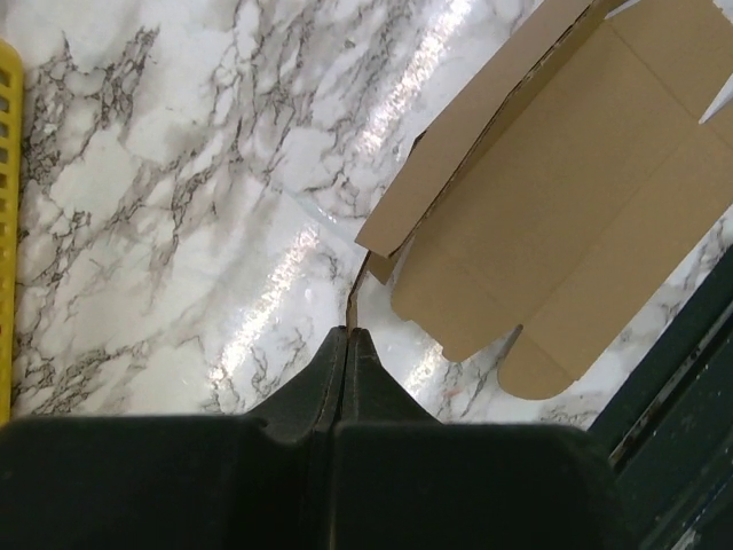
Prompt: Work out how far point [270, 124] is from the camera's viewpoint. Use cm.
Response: Maybe 27.8 cm.

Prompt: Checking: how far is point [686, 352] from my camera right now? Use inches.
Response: Looks like 11.7 in.

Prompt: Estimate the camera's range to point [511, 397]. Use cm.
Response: Roughly 29.8 cm from the viewpoint.

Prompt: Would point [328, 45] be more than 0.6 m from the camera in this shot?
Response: no

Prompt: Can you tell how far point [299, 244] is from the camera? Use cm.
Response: It's roughly 28.6 cm from the lens.

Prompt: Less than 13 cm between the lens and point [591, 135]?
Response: no

